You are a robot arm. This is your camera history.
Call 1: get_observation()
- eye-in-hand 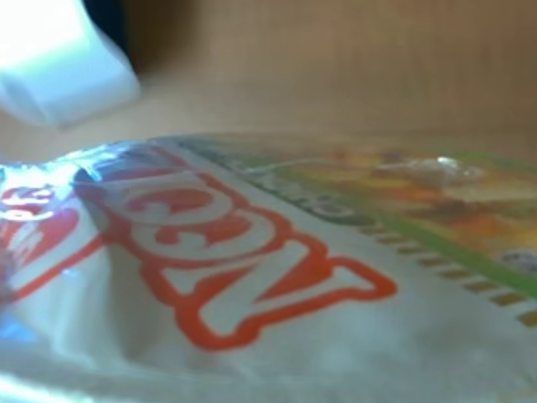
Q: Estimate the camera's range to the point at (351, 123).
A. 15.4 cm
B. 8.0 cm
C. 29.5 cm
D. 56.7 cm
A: C
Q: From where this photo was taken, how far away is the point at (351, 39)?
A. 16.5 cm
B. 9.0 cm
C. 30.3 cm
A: C
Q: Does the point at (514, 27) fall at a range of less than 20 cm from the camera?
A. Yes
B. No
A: B
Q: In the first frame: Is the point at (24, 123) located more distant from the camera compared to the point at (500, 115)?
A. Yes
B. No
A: A
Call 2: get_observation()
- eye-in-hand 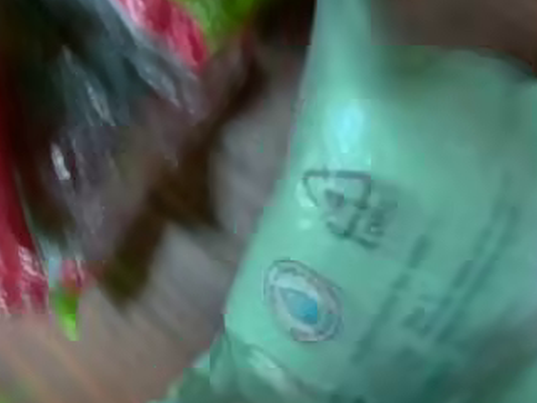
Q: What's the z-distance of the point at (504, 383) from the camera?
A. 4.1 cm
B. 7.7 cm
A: B
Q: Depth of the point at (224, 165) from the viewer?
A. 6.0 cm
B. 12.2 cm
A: B
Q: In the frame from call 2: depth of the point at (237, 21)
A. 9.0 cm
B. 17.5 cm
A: A
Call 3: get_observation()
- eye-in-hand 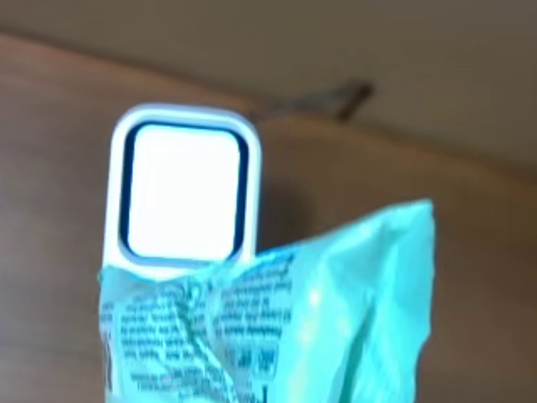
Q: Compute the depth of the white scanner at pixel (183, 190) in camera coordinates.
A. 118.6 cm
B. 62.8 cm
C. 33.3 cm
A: C
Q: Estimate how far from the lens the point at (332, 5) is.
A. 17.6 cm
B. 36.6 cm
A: B
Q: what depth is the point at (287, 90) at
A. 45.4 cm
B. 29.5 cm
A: A
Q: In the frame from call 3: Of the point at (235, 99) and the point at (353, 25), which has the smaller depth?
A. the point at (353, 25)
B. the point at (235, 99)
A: A
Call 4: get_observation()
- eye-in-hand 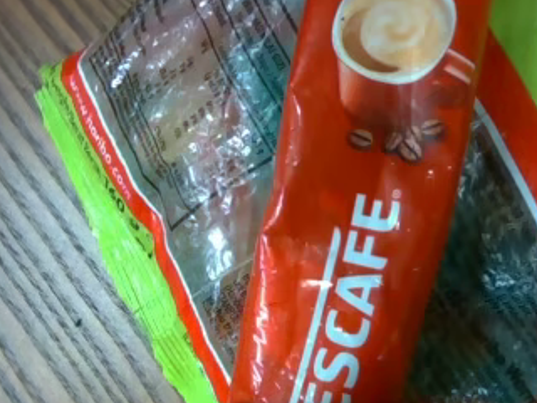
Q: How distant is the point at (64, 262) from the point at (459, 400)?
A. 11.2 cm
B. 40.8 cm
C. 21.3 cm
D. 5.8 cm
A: A
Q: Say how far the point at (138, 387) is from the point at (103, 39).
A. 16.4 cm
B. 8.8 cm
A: B
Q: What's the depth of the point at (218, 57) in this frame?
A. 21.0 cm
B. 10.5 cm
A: B
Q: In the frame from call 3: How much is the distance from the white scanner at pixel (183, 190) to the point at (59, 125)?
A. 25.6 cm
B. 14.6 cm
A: B
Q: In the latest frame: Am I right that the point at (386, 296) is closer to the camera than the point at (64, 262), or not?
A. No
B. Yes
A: B
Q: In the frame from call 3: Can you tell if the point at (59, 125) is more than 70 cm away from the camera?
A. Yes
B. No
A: B
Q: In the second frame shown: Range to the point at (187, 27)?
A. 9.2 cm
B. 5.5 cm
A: A
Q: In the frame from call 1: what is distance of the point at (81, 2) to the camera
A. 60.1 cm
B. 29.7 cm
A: B
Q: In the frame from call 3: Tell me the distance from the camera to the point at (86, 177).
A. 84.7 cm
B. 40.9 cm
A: B
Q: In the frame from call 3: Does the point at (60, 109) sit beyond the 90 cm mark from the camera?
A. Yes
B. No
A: B
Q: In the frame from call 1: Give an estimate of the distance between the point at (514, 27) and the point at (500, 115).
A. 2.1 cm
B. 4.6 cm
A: B
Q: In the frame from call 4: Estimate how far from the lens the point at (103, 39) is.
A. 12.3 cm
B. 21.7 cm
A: A
